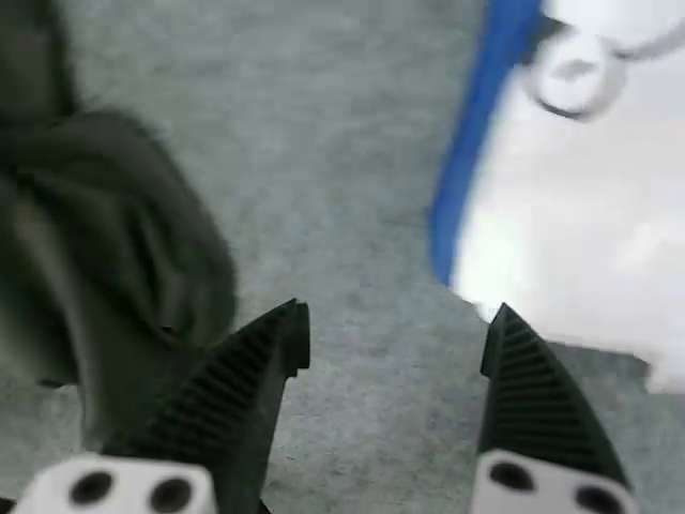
The range offset of the surface at column 125, row 349 beyond the surface at column 131, row 480 is 16.5 cm.
The distance separating the surface at column 604, row 29 and the surface at column 131, row 480 is roughly 17.0 cm.
The surface at column 604, row 29 is at a depth of 14.9 cm.
The distance from the camera to the surface at column 651, row 283 is 18.0 cm.
Between the surface at column 303, row 482 and the surface at column 480, row 259, the one closer to the camera is the surface at column 480, row 259.
Looking through the camera, the surface at column 362, row 212 is about 21.2 cm away.
The direct distance between the surface at column 362, row 212 and the surface at column 651, row 283 works out to 11.3 cm.
